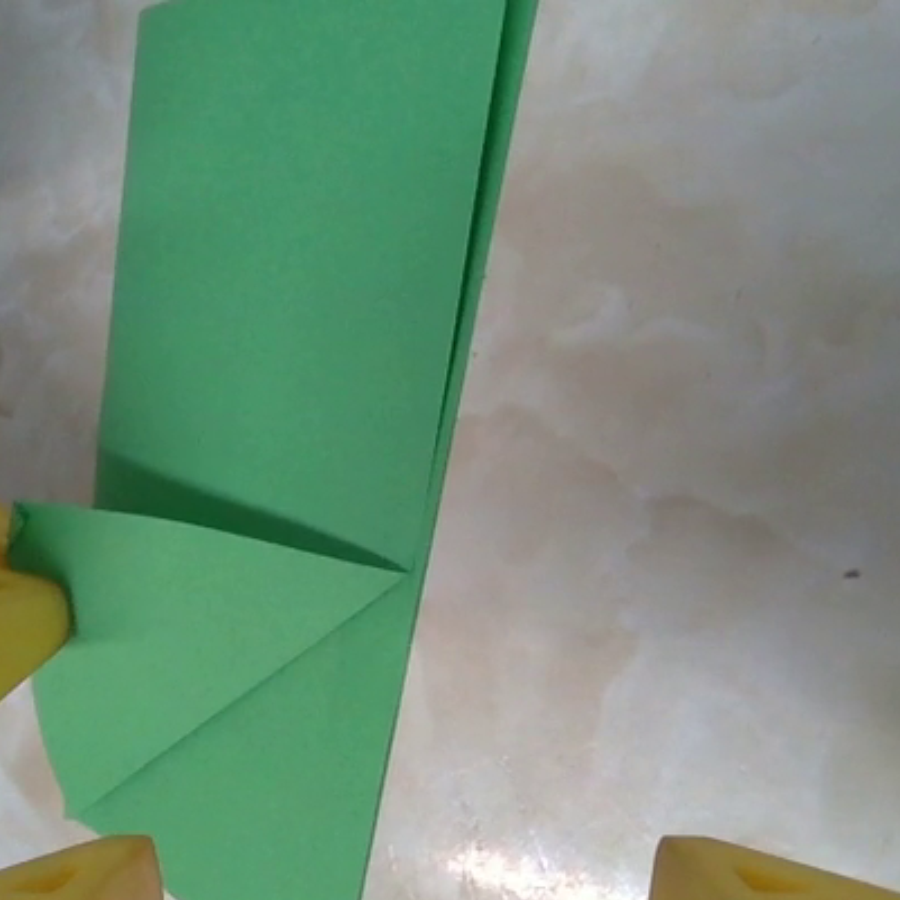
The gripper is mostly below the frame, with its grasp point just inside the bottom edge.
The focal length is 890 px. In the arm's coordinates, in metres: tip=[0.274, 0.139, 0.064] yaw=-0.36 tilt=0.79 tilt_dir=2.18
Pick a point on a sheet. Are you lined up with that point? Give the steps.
Sheet: pixel (290, 270)
Where the gripper would land if lowered vertically: (632, 768)
Offset right in the picture ≈ -0.069 m
Offset up in the picture ≈ 0.086 m
Picture right, in the arm's axes = (cos(yaw), sin(yaw)) = (cos(-0.36), sin(-0.36)) = (0.936, -0.352)
Picture up, in the arm's axes = (-sin(yaw), cos(yaw)) = (0.352, 0.936)
Move = offset right × picture right + offset up × picture up = -0.069 × (0.936, -0.352) + 0.086 × (0.352, 0.936) = (-0.034, 0.105) m
New position = tip + move = (0.274, 0.139) + (-0.034, 0.105) = (0.240, 0.244) m
Distance to move = √((-0.034)² + 0.105²) = 0.110 m
Lined up (within 0.02 m)? 0.110 ≥ 0.02, so no
